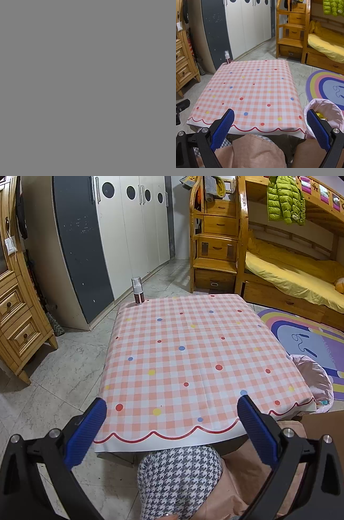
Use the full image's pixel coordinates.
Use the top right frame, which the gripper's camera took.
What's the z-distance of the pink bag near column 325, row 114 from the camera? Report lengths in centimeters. Around 51.5 cm.
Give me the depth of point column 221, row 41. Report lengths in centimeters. Around 121.0 cm.
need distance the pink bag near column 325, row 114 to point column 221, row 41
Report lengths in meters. Around 1.461 m.
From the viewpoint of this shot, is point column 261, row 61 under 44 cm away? Nope.
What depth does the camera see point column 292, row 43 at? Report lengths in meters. Around 1.383 m.
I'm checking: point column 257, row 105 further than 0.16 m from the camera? Yep.
